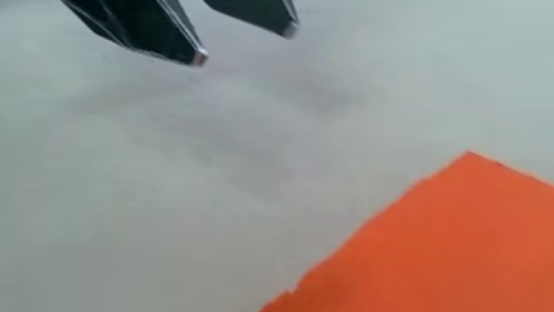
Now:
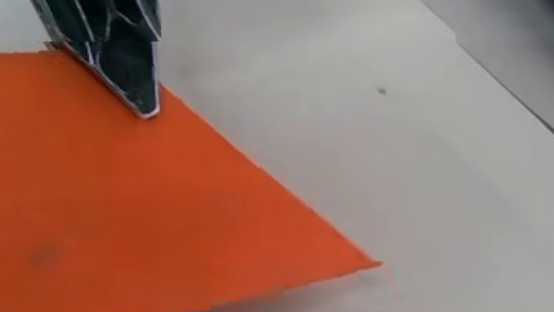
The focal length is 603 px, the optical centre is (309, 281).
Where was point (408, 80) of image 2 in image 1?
out of view
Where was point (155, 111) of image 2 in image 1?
moved
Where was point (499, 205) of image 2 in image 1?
out of view
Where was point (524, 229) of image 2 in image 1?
out of view
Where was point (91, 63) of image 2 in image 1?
moved
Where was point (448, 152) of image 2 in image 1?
out of view
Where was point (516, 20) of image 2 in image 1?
out of view
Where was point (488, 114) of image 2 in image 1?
out of view
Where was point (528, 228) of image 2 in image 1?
out of view
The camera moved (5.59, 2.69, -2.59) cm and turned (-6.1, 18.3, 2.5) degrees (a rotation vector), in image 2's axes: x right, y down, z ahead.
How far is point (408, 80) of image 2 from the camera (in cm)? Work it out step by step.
In image 1: out of view, so can't triangulate
Estimated depth ≈ 26.6 cm
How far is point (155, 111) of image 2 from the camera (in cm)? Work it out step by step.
In image 1: it moved, so can't triangulate
Estimated depth ≈ 17.5 cm
